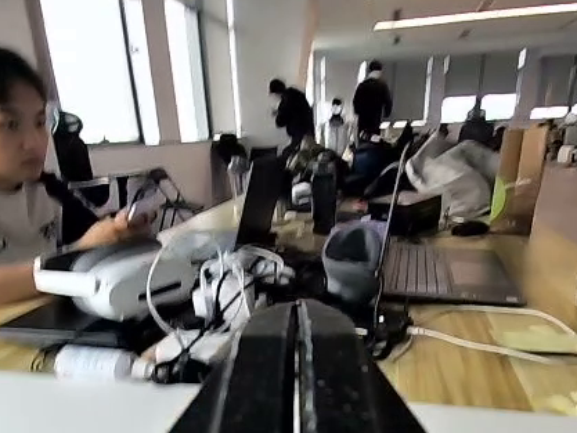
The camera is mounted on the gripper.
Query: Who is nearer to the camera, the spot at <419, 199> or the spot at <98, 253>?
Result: The spot at <98, 253>.
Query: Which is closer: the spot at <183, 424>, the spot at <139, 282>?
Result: The spot at <183, 424>.
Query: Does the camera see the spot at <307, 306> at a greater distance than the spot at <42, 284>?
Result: Nope.
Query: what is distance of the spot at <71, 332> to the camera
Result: 623 millimetres.
